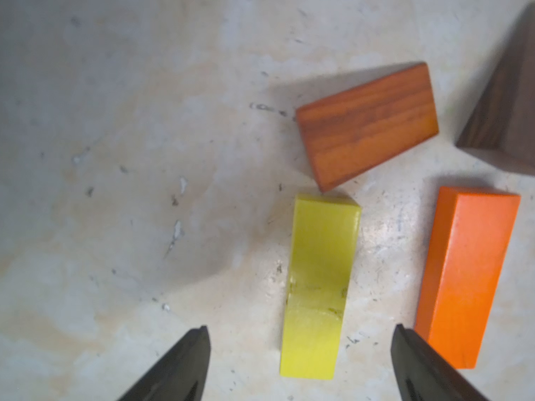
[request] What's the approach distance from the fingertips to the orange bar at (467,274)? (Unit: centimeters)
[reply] I'd say 2.0 cm.
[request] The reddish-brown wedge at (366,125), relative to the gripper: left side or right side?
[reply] For the reddish-brown wedge at (366,125), it's right.
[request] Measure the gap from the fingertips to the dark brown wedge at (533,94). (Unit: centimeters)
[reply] Approximately 12.7 cm.
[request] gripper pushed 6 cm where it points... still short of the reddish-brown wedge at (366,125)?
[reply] no
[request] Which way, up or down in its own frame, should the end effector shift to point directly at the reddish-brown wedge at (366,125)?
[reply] Move up.
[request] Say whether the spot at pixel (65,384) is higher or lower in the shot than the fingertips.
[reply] The spot at pixel (65,384) is lower in the shot.
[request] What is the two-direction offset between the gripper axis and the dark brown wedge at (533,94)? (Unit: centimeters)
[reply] The gripper should go 9.1 cm to the right and 8.2 cm up.
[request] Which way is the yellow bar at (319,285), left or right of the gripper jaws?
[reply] Right.
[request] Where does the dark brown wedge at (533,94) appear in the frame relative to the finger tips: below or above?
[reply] The dark brown wedge at (533,94) appears above the finger tips in the frame.
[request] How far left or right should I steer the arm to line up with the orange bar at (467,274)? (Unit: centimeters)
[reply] 7.8 cm to the right.
